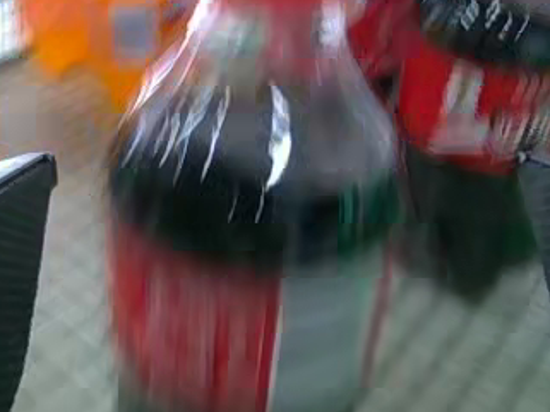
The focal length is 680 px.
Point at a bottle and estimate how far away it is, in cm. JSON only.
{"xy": [256, 150], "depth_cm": 13.5}
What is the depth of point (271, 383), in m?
0.15
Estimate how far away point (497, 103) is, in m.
0.21
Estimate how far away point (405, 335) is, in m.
0.24
